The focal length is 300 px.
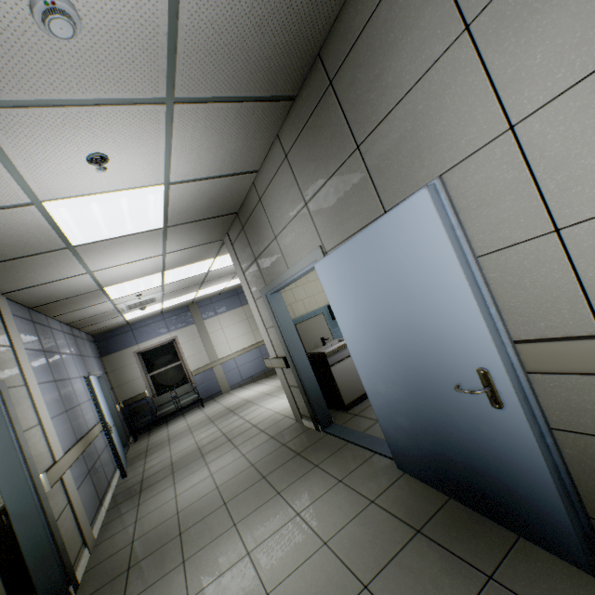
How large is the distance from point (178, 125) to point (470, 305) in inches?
89.0

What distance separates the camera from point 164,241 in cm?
414

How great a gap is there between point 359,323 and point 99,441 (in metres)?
5.83

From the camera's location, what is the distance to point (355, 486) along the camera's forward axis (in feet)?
9.05

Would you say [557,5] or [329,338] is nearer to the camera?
[557,5]

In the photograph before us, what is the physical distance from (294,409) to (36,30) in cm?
476

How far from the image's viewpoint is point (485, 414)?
163 cm

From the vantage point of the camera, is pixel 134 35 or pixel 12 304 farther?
pixel 12 304

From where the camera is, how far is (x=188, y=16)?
1489mm

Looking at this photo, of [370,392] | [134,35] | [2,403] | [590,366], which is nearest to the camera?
[590,366]

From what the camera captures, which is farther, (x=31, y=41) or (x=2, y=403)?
(x=2, y=403)

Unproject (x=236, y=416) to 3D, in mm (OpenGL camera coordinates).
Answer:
(-1384, -2694, -6762)

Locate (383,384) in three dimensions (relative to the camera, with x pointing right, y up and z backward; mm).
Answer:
(706, -713, -2441)

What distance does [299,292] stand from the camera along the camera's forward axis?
17.1 ft

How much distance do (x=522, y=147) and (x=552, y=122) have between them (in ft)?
0.40

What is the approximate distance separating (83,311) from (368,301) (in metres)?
6.08

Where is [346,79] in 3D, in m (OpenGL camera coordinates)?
(0.32, 1.42, -1.93)

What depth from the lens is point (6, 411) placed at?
2.91 meters

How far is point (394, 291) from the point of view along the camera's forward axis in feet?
6.35

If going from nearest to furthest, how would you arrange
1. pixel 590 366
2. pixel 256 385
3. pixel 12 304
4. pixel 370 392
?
pixel 590 366, pixel 370 392, pixel 12 304, pixel 256 385

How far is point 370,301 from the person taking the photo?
2.21 metres

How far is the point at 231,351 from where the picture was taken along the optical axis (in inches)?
418

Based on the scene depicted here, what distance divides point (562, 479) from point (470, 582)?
77 cm
